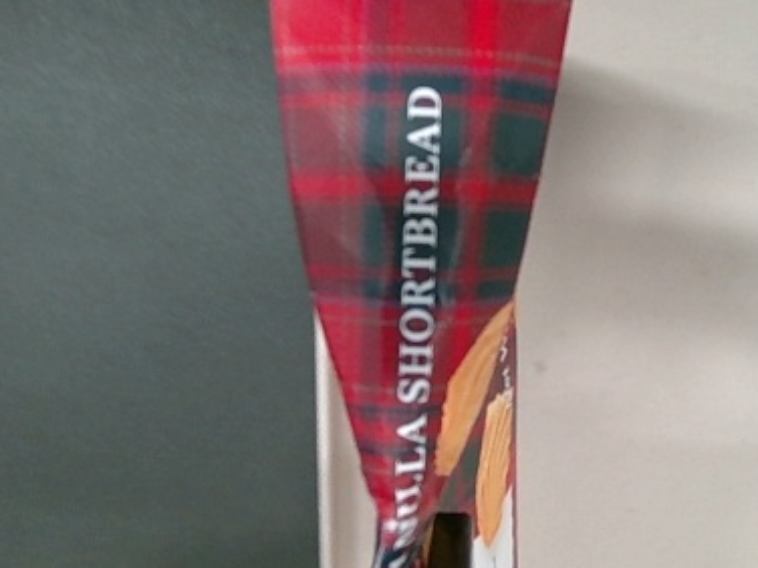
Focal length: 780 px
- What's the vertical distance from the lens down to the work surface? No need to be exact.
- About 240 mm
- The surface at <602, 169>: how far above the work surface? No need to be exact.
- About 0 mm
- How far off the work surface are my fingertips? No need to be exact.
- About 90 mm
